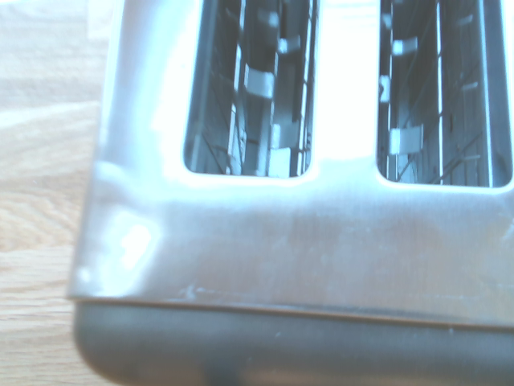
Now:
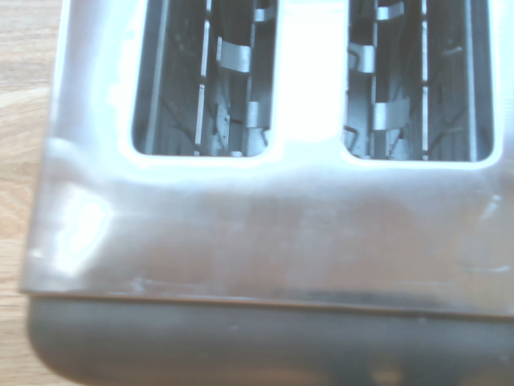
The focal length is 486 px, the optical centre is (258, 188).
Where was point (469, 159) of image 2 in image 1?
[488, 185]
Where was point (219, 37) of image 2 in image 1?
[246, 64]
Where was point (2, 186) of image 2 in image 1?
[22, 199]
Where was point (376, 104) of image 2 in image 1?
[391, 130]
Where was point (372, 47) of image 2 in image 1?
[387, 78]
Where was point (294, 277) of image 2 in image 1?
[333, 289]
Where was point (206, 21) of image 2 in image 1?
[238, 50]
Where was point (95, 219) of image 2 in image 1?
[149, 232]
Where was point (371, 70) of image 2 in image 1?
[386, 99]
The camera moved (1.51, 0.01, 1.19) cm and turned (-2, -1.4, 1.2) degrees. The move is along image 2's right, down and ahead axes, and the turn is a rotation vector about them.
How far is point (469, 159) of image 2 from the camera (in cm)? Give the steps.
In image 1: (488, 185)
Lens distortion: small
Corrected for the turn = (488, 185) rotated by (2, 1.4, -1.2) degrees = (503, 163)
Disparity in x = 503 - 469 = 34 px
Pixels from centre = 503 - 258 = 245 px
Depth = (focal length · move right - pixels from centre · move ahead) / disparity = (486 · 1.51 - 245 · 1.19) / 34 = (733.86 - 291.55) / 34 = 442.31 / 34 = 13.0 cm
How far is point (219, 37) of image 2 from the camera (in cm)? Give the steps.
In image 1: (246, 64)
Lens distortion: small
Corrected for the turn = (246, 64) rotated by (2, 1.4, -1.2) degrees = (255, 46)
Disparity in x = 255 - 219 = 36 px
Pixels from centre = 255 - 258 = -3 px
Depth = (focal length · move right - pixels from centre · move ahead) / disparity = (486 · 1.51 - (-3) · 1.19) / 36 = (733.86 - (-3.57)) / 36 = 737.43 / 36 = 20.5 cm
